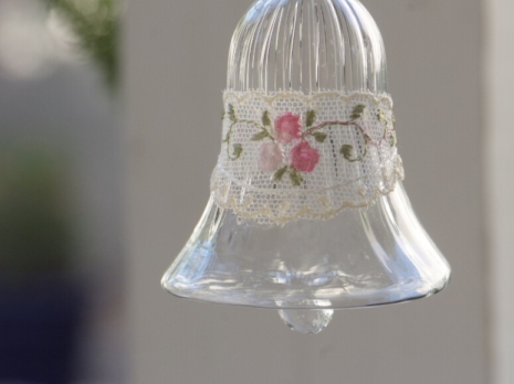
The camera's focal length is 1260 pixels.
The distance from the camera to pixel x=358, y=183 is 11.4 in.
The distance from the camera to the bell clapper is 11.1 in.
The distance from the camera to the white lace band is 11.3 in.
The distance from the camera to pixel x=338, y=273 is 10.8 in.
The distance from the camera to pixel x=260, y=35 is 12.0 in.
